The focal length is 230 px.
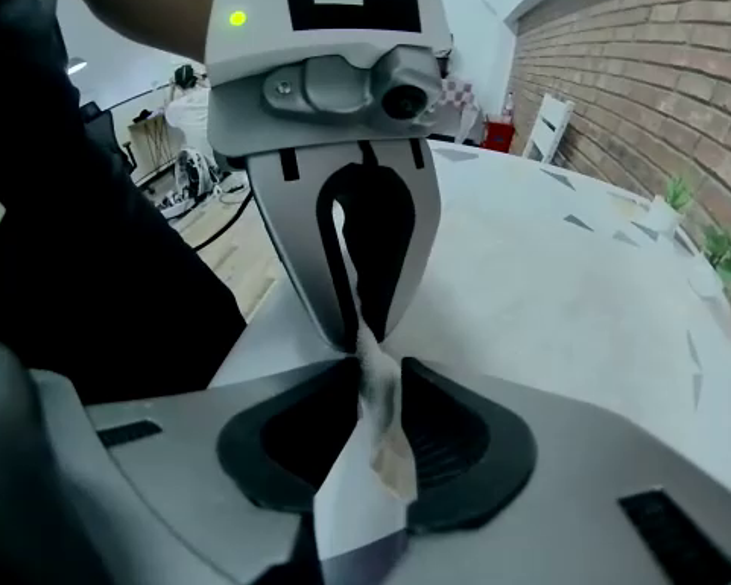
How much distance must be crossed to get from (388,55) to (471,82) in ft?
7.41

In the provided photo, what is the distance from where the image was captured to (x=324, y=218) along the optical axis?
107mm

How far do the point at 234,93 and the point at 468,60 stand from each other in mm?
2628

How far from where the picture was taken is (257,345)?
0.15 metres

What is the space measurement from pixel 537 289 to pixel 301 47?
225mm

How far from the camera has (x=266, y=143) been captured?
3.45 inches

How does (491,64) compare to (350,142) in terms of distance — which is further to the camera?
(491,64)

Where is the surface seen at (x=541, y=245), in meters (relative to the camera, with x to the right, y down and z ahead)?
(0.181, -0.043, 0.194)

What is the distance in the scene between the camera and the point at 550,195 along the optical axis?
0.25 meters

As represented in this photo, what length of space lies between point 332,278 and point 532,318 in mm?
149

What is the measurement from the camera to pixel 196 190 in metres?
1.70

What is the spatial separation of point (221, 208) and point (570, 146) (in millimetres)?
2178

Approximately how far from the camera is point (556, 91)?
60.8 cm

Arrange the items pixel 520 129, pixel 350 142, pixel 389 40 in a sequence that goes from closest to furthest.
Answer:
pixel 389 40, pixel 350 142, pixel 520 129

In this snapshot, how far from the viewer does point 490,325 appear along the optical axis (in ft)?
0.49

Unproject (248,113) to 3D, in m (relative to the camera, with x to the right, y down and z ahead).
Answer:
(-0.055, -0.078, 0.078)

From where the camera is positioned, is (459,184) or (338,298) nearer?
(338,298)

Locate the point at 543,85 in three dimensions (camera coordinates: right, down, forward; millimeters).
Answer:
(984, -1108, 730)

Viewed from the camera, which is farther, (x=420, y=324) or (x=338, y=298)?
(x=420, y=324)

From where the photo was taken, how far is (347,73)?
0.08 metres

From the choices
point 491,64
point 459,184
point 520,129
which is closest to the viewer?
point 459,184

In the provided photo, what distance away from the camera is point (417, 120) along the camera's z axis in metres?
0.10

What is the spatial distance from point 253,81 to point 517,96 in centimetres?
209.6
